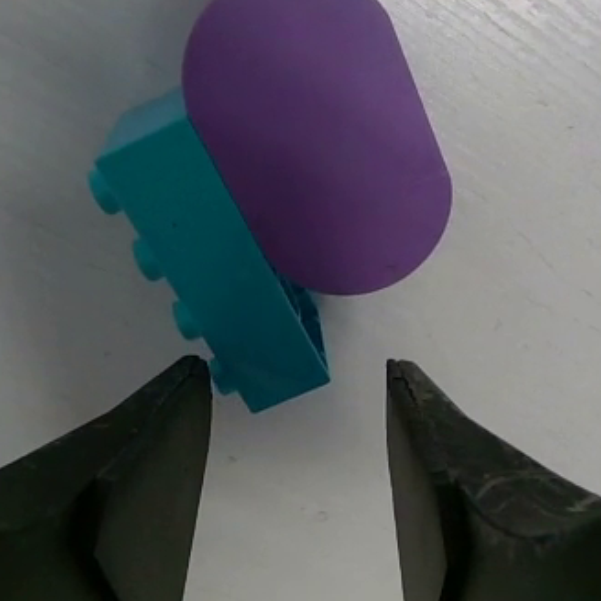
The cyan-blue studded plastic brick at <207, 279> is located 1.1 inches from the end effector's fingertips.
